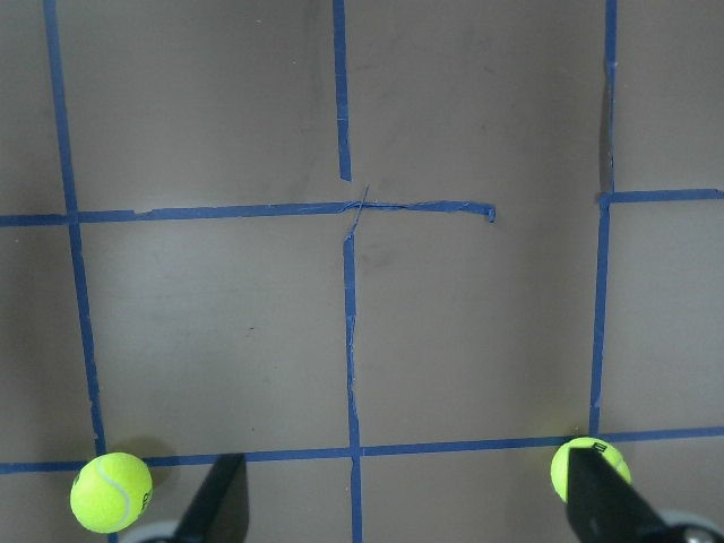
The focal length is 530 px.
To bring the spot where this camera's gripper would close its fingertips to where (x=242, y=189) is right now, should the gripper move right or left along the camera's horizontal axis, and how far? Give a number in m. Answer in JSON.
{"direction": "left", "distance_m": 0.120}

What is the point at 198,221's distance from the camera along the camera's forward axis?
18.50 inches

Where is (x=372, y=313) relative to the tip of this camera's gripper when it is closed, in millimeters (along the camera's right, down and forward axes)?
(-4, -20, 330)

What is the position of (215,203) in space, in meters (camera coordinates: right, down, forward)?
(-0.132, -0.063, 0.468)

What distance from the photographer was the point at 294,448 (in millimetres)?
510

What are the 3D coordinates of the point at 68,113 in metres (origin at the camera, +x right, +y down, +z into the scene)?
(-0.254, -0.138, 0.451)

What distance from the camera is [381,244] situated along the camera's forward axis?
480mm

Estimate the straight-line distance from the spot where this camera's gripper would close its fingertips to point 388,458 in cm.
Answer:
37.7

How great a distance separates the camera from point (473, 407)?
1.673ft

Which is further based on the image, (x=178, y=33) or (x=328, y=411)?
(x=328, y=411)

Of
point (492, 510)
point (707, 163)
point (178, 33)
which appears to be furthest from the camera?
point (492, 510)

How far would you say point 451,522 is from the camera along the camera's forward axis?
0.530 meters

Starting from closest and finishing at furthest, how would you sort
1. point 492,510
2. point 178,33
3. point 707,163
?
point 178,33 < point 707,163 < point 492,510

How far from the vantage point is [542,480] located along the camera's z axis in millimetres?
525

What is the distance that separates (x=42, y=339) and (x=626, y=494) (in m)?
0.509

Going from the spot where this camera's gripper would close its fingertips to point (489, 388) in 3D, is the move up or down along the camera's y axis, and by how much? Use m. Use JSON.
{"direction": "down", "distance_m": 0.053}

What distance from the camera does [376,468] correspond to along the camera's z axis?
517 mm

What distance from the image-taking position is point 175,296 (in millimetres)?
480

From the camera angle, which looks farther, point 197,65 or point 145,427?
point 145,427

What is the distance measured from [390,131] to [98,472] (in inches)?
15.43

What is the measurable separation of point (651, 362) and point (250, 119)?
17.34 inches

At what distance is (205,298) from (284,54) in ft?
0.742

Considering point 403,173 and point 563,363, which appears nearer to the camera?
point 403,173

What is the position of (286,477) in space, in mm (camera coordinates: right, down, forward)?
(-75, 201, 515)

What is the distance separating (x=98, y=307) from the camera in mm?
479

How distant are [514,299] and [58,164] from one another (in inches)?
16.79

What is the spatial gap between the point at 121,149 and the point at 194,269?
121 mm
